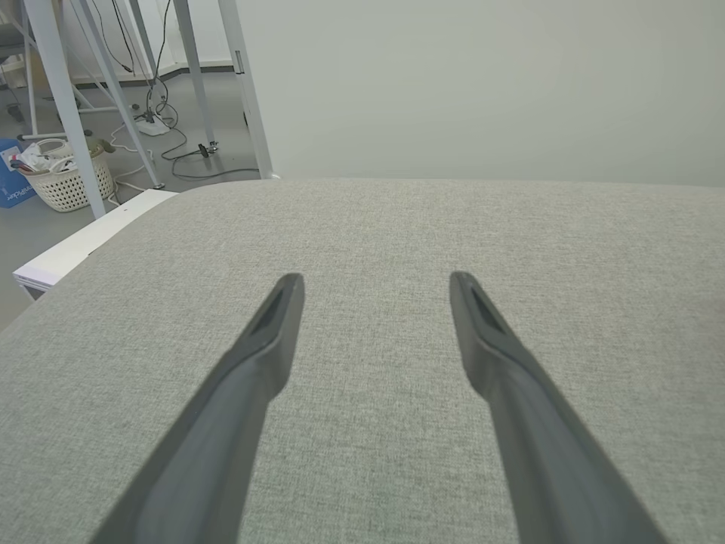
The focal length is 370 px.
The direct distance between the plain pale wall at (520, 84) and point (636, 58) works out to 6 inches.
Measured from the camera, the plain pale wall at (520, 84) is 20 inches away.
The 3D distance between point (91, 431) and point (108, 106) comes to 107 inches.
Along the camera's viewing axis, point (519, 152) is 23 inches out.
